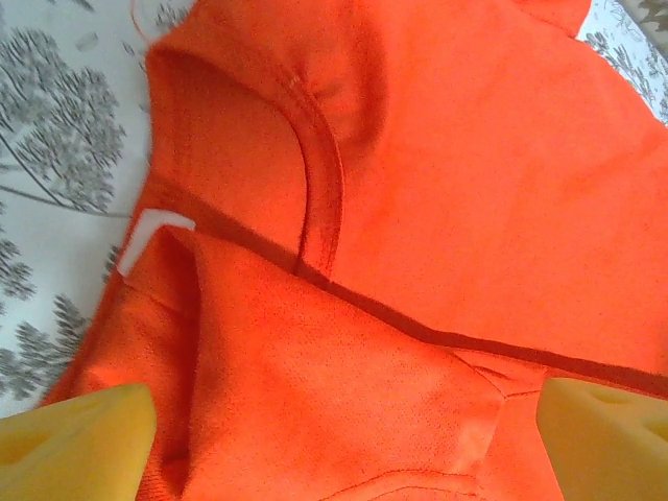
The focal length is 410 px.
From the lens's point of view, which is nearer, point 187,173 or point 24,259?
point 24,259

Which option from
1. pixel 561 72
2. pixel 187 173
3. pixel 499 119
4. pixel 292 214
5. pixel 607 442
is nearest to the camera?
pixel 607 442

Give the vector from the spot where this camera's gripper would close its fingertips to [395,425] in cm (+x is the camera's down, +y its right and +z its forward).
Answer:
(3.6, 2.1, 7.0)

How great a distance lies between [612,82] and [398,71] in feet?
0.71

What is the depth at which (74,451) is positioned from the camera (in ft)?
0.22

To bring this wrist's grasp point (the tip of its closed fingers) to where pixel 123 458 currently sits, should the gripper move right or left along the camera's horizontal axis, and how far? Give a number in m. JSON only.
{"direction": "left", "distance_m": 0.046}

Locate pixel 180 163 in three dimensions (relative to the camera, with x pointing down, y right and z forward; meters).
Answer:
(-0.031, -0.055, 0.142)

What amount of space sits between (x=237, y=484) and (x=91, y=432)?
0.236 feet

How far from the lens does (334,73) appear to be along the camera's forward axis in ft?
0.56

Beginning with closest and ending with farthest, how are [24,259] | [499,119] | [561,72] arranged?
[24,259]
[499,119]
[561,72]

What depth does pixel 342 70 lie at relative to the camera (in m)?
0.17

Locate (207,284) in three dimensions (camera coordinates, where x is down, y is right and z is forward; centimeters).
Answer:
(1.1, -4.2, 13.1)

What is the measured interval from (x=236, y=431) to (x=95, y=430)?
60 mm

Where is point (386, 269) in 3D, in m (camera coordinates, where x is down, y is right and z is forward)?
(0.009, 0.023, 0.188)

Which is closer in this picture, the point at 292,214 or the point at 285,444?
the point at 285,444

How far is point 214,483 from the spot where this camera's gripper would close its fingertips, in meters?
0.07

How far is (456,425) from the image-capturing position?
18.0cm

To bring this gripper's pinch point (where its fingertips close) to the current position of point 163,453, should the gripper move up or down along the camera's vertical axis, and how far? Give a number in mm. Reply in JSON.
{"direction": "down", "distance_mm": 30}

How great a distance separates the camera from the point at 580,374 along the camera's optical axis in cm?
26.3

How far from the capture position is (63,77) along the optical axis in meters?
0.13

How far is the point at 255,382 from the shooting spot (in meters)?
0.13

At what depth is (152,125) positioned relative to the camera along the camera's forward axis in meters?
0.14

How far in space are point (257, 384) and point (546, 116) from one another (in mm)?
243

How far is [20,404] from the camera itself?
0.12 meters

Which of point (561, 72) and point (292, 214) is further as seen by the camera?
point (561, 72)

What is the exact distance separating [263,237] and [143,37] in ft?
0.27

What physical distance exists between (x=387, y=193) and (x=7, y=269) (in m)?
0.14
